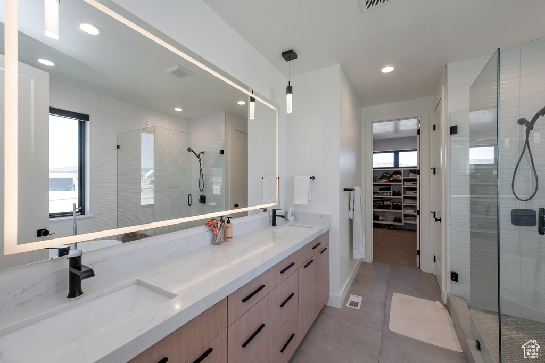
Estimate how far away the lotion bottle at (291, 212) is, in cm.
245.3
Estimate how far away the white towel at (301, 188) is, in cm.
239.8
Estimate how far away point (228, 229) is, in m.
1.625
